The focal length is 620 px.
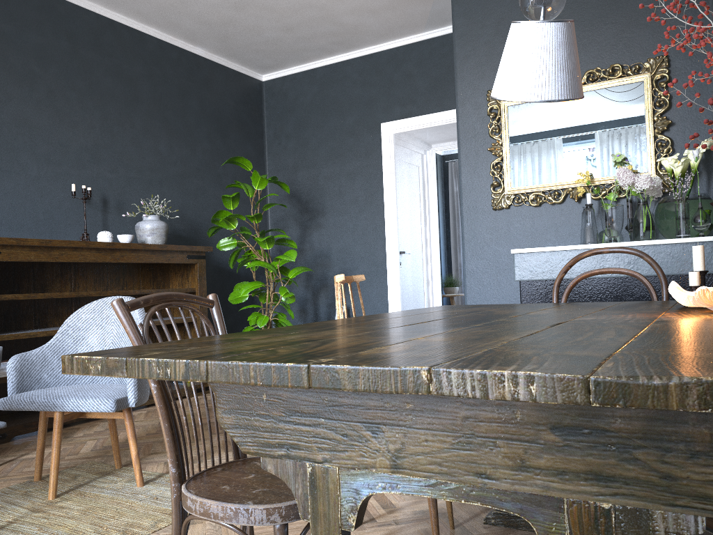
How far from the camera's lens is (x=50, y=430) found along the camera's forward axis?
3789 mm

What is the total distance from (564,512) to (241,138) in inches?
224

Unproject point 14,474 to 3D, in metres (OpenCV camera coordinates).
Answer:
(-1.59, 0.92, 2.87)

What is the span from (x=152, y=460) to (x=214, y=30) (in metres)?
3.69

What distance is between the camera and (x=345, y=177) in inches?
231

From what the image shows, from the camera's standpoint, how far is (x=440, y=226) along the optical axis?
10285mm

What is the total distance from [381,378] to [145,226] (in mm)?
4233

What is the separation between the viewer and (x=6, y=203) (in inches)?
158

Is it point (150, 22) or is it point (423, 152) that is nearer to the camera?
point (150, 22)

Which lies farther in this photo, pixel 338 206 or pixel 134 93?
pixel 338 206

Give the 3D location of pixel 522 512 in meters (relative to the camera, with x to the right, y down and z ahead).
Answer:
(0.21, 0.30, 0.79)

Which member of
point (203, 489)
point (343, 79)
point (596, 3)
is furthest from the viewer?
point (343, 79)

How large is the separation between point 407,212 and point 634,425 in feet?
17.5

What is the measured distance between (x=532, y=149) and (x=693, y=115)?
0.88 metres

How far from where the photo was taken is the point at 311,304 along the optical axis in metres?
6.08

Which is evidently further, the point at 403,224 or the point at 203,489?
the point at 403,224

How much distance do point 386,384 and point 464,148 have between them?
359cm

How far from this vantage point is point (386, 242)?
18.4 feet

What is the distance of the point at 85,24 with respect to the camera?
4.57 meters

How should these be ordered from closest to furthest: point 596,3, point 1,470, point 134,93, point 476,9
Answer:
point 1,470
point 596,3
point 476,9
point 134,93

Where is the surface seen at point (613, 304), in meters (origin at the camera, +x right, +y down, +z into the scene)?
(0.79, 0.08, 1.90)

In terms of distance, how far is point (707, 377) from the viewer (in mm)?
536

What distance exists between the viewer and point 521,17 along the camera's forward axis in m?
3.87
